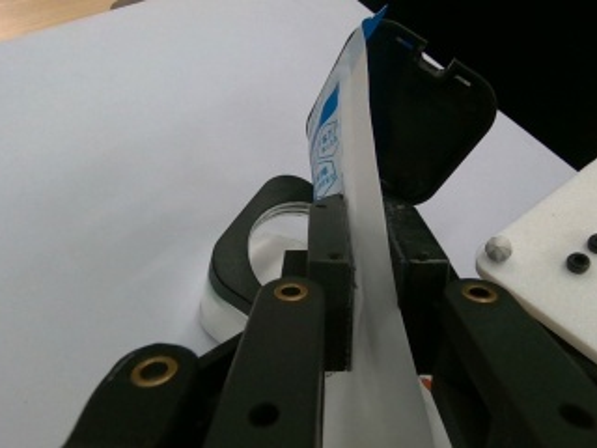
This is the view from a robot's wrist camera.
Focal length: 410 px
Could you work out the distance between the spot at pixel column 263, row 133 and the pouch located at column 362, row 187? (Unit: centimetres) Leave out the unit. 23.9
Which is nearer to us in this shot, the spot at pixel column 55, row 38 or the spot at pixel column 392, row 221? spot at pixel column 392, row 221
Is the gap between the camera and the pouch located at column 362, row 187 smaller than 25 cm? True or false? true
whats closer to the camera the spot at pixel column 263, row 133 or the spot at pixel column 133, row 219 spot at pixel column 133, row 219
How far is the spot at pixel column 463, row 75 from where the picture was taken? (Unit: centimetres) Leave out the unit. 16.4
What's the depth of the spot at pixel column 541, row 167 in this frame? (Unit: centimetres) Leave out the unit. 42.4
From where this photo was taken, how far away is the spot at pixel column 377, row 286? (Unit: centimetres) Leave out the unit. 8.8
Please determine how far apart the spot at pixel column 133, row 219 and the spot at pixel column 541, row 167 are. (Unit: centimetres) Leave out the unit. 40.7
